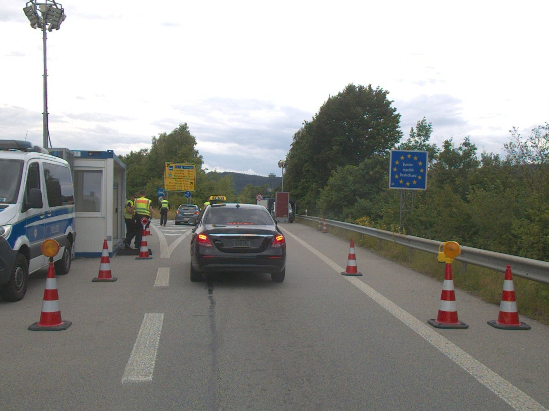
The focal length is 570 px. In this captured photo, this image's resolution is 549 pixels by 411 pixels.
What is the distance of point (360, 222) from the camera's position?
2760cm

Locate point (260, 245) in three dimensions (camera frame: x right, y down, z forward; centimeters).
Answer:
(-24, 68, 1005)

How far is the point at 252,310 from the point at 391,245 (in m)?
12.6

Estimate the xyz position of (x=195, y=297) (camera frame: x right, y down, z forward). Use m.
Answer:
(-1.28, 1.42, 9.18)

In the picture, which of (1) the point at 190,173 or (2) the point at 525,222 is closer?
(2) the point at 525,222

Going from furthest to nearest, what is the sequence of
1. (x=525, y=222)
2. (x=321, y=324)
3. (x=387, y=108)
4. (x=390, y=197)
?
1. (x=387, y=108)
2. (x=390, y=197)
3. (x=525, y=222)
4. (x=321, y=324)

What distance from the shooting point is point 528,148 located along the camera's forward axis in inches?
793

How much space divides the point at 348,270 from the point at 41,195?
22.0 ft

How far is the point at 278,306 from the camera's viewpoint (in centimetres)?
849

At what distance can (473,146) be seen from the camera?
23475mm

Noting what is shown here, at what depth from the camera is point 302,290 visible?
32.9 ft

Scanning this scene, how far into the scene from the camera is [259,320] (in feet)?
24.5

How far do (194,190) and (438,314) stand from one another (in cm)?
5420

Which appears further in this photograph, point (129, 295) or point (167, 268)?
point (167, 268)

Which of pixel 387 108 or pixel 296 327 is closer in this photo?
pixel 296 327

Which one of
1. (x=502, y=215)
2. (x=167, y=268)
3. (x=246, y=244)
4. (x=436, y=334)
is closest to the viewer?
(x=436, y=334)

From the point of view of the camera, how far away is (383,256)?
17.6m

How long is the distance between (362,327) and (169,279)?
5.17m

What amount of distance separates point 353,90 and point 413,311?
151 ft

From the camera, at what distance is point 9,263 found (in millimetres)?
7967

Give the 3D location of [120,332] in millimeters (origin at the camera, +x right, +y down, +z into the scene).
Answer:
(-1822, 1432, 6706)

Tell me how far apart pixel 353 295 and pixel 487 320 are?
282cm

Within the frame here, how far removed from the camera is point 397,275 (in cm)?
1261
